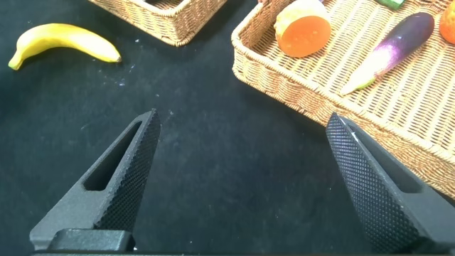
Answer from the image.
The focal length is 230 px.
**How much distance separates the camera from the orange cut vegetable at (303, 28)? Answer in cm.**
The z-distance from the camera to the orange cut vegetable at (303, 28) is 31.4 centimeters.

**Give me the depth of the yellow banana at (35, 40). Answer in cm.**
Measured from the camera, the yellow banana at (35, 40) is 37.9 centimeters away.

